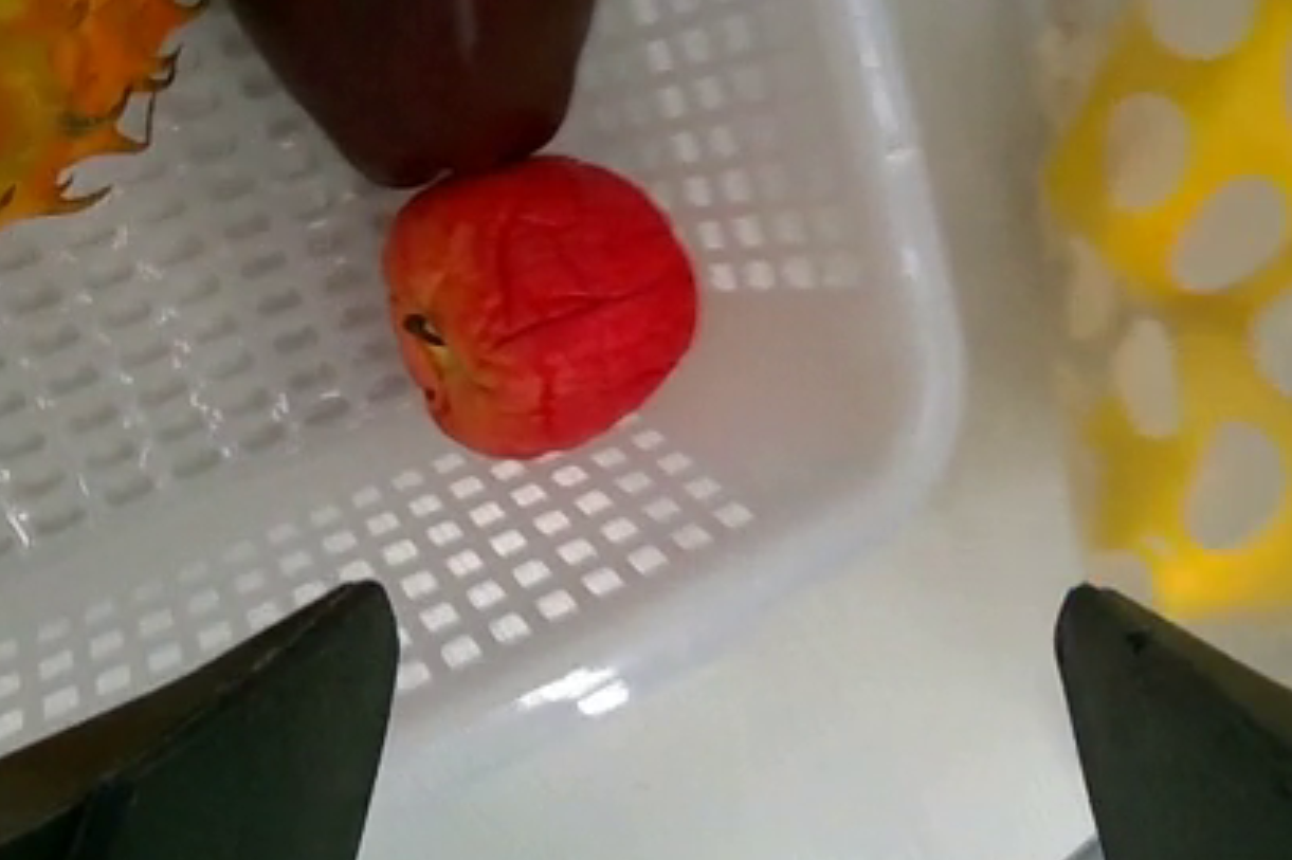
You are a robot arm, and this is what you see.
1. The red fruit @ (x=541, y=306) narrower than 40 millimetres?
No
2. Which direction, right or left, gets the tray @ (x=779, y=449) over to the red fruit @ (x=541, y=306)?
Left
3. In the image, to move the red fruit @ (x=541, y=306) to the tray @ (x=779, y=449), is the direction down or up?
Down
